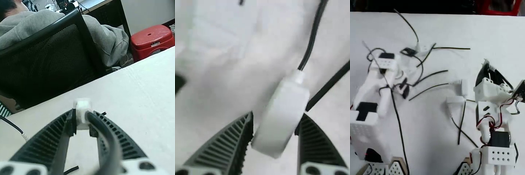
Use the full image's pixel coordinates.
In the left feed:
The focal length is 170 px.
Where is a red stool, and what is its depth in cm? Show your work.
Location: (154, 39)
Endpoints: (131, 49), (171, 32)
Span in the image = √((171 − 131)² + (49 − 32)²) = 43 px
True span ≈ 22.8 cm
Distance from the camera = focal length × true span ÷ span in the image = 170 × 22.8 ÷ 43 = 90.1 cm
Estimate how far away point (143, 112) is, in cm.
32.8
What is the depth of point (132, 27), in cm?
138.6
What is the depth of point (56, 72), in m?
0.586
